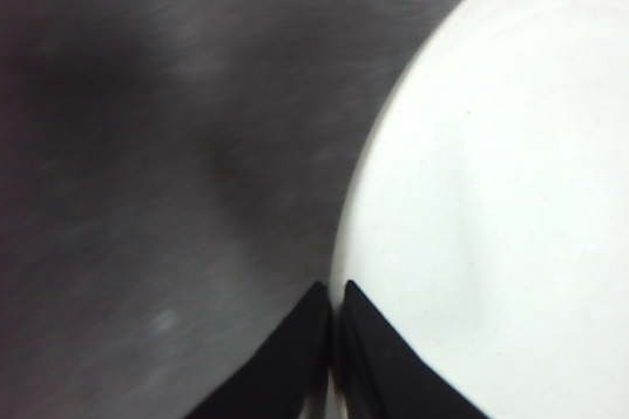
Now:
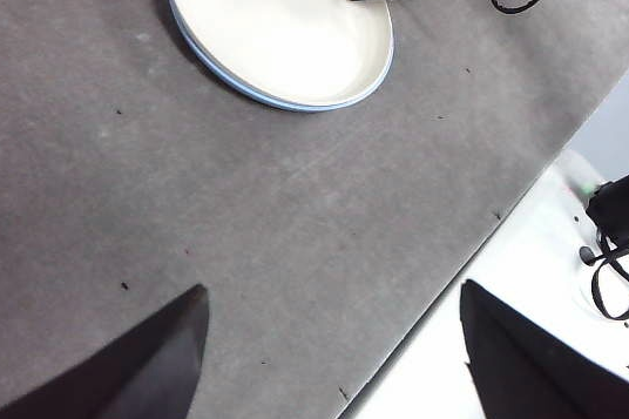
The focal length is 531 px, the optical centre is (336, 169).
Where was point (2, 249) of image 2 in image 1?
out of view
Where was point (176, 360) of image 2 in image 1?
on the gripper
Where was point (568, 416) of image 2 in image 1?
on the gripper
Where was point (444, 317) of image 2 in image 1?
out of view
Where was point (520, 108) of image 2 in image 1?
out of view
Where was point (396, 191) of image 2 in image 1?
out of view
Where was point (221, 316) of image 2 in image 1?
out of view
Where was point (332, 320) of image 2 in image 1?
out of view
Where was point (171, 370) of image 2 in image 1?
on the gripper
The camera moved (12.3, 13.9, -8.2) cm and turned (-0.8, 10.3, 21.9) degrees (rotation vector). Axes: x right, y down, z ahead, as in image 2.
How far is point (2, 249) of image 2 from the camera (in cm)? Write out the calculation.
Match in image 1: out of view, so can't triangulate
Estimated depth ≈ 31.1 cm
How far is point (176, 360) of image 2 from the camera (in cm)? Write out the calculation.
Match in image 1: it moves with the camera, so can't triangulate
Estimated depth ≈ 10.1 cm
